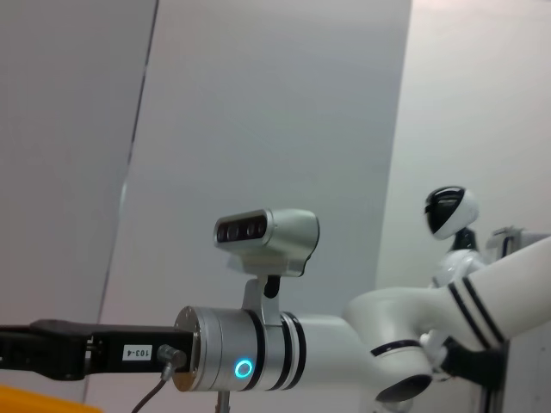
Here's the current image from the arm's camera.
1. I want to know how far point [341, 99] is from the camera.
80.1 cm.
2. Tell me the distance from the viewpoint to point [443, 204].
202.9 cm.
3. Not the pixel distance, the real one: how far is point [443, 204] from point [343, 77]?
135.6 cm.
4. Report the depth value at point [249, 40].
83.9 cm.
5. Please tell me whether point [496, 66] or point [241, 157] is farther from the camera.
Point [496, 66].
